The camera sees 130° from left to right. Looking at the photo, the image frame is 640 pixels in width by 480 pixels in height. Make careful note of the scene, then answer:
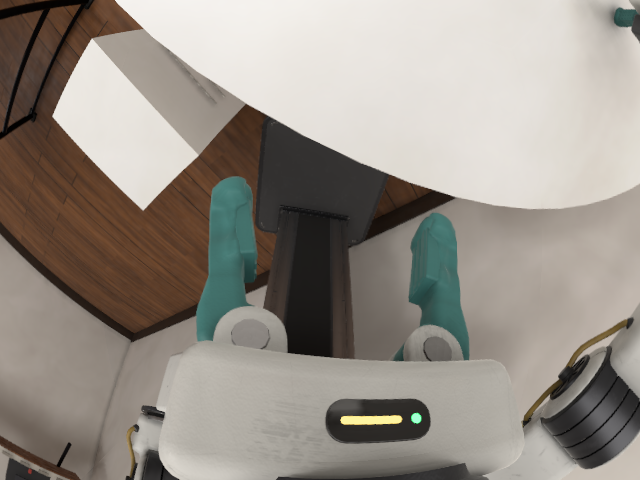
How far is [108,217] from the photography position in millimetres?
1285

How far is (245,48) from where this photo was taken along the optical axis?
0.661 ft

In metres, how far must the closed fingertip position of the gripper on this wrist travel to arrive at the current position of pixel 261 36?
0.187

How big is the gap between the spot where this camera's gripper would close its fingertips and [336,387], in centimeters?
8.7

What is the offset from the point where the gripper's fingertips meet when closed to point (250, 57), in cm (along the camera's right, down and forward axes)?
(-6.9, -14.8, 8.5)

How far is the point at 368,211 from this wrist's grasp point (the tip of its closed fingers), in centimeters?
83.7

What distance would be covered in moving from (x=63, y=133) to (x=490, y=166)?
5.465ft

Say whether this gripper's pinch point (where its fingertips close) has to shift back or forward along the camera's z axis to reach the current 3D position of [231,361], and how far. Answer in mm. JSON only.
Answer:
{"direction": "back", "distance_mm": 78}

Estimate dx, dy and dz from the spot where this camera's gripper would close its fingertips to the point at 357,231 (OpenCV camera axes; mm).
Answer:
(126, -19, 878)

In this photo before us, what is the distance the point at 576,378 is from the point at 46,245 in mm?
2677

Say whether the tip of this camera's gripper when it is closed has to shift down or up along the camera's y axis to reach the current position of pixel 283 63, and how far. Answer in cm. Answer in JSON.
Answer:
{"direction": "up", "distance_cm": 14.2}

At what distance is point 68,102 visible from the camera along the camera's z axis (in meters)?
0.336

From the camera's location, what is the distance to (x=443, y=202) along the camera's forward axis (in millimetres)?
1075

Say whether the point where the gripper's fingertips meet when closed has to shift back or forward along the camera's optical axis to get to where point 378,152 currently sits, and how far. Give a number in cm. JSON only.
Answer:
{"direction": "forward", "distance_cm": 14.7}

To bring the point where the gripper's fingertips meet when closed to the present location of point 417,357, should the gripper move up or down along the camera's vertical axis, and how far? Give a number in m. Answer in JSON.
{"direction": "down", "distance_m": 0.042}

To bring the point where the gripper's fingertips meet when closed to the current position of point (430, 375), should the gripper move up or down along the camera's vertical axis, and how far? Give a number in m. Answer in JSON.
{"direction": "down", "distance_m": 0.038}

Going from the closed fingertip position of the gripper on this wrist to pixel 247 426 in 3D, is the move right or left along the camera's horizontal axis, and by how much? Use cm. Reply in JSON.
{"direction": "left", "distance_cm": 1.9}

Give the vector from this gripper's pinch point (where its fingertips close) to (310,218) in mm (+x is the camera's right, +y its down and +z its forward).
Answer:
(-39, -59, 800)

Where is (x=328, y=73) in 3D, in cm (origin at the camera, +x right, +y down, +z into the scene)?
(0.7, -14.6, 21.8)

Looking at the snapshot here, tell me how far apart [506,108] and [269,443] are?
12.57 inches
